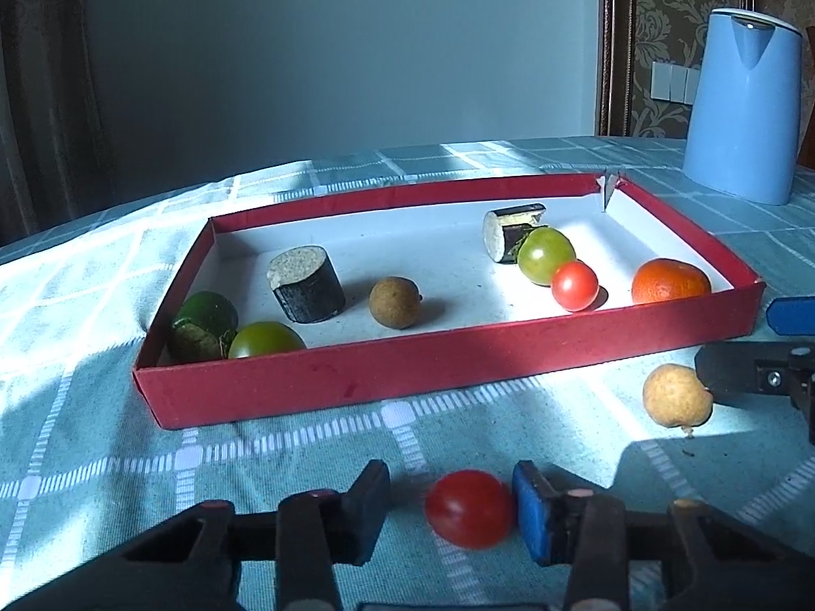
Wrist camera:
<question>Thinking about the actual objects, which is larger, the red cherry tomato located at (468, 506) or the dark cut cylinder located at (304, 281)?</question>
<answer>The dark cut cylinder.</answer>
<question>I need the blue jug at the red cherry tomato located at (468, 506). Do I move it left or right in the picture?</question>
<answer>Left.</answer>
<question>To reach the blue jug, which way would the red tray located at (490, 326) need to slide across the image, right or left?</question>
<answer>Right.</answer>
<question>To get to the dark cut cylinder, must the red tray located at (490, 326) move right or left in the picture?</question>
<answer>Left.</answer>
<question>To reach where the blue jug sits, must the dark cut cylinder move closer to the camera or farther from the camera?</question>
<answer>Farther.</answer>
<question>depth relative to the camera, the blue jug vs the red cherry tomato located at (468, 506): farther or closer?</question>
<answer>Farther.</answer>
<question>would the blue jug travel farther from the camera or closer to it on its way to the red tray located at (490, 326)?</question>
<answer>Closer.</answer>
<question>Starting from the red cherry tomato located at (468, 506), which way in the image do you go to reach the dark cut cylinder: up or down?</question>
<answer>Up.</answer>
